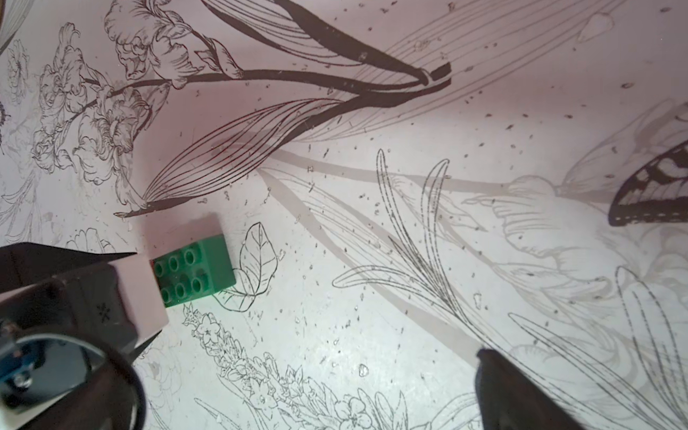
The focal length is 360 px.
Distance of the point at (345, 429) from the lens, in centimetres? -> 20.8 centimetres.
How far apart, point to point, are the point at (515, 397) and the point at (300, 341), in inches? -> 5.7 inches.
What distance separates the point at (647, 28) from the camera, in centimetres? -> 13.1 centimetres.
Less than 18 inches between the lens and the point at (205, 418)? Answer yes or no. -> Yes.
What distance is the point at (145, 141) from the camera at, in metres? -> 0.256 metres.
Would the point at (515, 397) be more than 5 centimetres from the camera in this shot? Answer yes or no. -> Yes.
